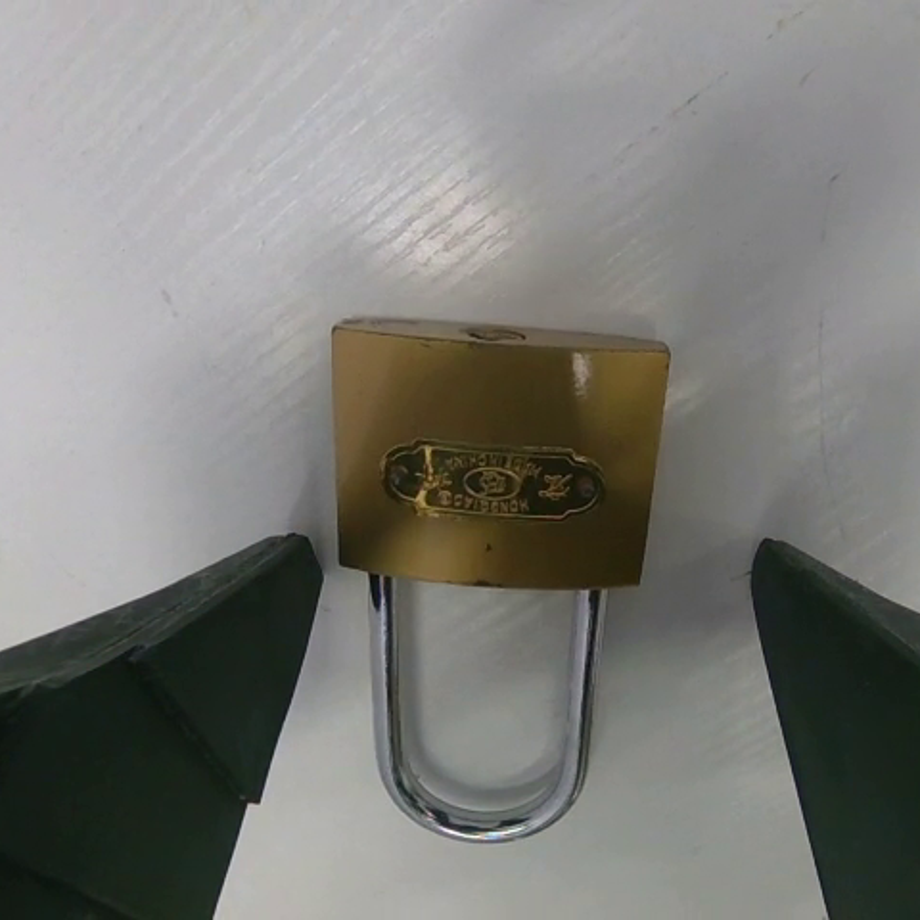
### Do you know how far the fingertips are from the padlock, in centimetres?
3.1 centimetres

